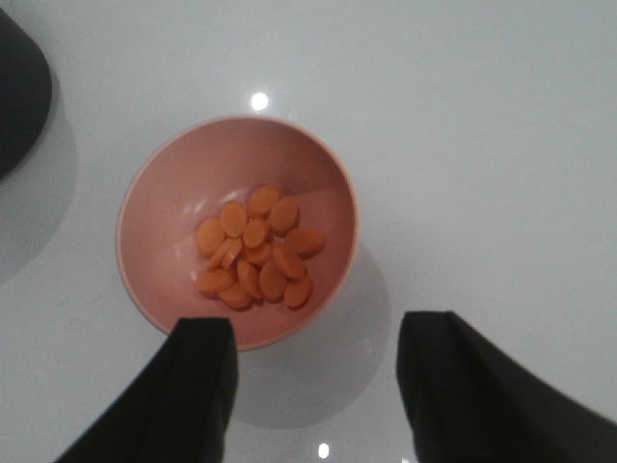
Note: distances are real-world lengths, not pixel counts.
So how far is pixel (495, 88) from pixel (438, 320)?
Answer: ~0.274 meters.
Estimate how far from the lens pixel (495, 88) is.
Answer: ~0.334 meters.
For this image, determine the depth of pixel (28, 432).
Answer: ~0.301 meters.
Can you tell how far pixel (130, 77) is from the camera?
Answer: ~0.369 meters.
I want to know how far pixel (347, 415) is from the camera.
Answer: ~0.284 meters.
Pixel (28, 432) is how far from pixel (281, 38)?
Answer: ~0.321 meters.
